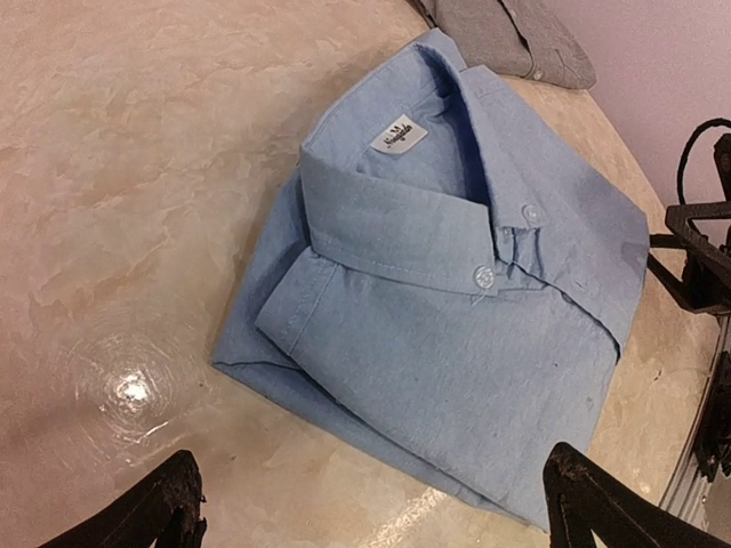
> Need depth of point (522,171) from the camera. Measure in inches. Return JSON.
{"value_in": 9.7}
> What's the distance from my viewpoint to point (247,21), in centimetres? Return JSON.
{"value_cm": 26.4}
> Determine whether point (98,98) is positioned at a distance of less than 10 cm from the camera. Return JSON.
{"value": false}
